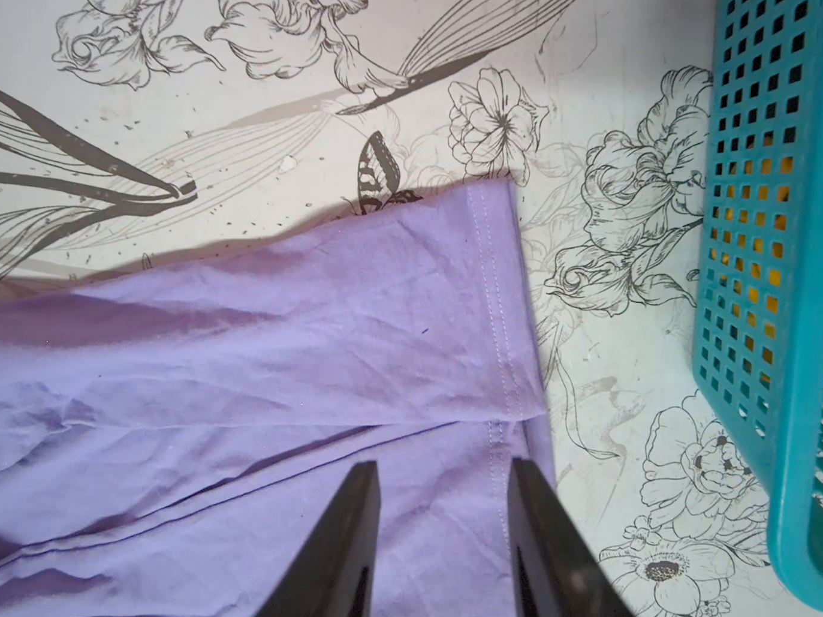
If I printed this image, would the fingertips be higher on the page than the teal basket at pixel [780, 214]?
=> No.
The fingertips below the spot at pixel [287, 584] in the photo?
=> No.
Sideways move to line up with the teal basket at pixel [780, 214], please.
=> For the teal basket at pixel [780, 214]: 13.3 cm to the right.
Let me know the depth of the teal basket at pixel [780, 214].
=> It's roughly 16.1 cm from the lens.
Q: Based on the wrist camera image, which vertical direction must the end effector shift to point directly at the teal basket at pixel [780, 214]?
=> Up in the wrist-cam view.
